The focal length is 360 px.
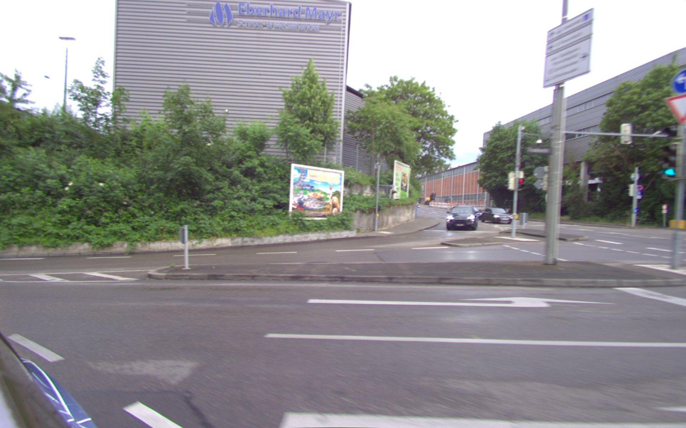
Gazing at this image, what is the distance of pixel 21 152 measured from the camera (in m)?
17.6

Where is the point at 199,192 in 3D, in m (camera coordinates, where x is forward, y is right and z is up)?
(17.20, -6.69, 0.96)

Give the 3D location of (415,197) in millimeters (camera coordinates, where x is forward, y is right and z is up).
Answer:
(31628, 6901, 1339)

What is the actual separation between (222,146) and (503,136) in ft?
174

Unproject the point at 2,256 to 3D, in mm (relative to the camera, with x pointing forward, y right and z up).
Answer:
(13192, -12404, -1577)

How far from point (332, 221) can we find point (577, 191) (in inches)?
1462

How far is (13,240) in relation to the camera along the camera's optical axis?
537 inches

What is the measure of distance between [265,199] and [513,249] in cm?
1206

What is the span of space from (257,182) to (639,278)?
16.6m

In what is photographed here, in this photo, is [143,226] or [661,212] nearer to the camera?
[143,226]

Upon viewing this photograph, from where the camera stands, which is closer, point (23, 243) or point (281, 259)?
point (281, 259)

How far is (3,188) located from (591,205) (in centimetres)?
5369

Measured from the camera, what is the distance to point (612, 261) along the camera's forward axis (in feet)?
34.3

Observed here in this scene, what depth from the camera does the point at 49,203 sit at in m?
15.0

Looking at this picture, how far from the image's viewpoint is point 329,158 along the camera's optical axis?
1097 inches

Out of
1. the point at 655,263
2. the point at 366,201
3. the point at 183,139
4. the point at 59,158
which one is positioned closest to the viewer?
the point at 655,263

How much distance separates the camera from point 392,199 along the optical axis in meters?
27.1

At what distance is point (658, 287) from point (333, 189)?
15.3 meters

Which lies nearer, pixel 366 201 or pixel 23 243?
pixel 23 243

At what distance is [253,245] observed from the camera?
1653 centimetres

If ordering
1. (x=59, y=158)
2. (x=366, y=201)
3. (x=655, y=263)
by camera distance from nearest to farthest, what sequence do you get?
(x=655, y=263)
(x=59, y=158)
(x=366, y=201)

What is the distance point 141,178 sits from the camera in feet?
55.5

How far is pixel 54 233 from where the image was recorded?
13879 mm
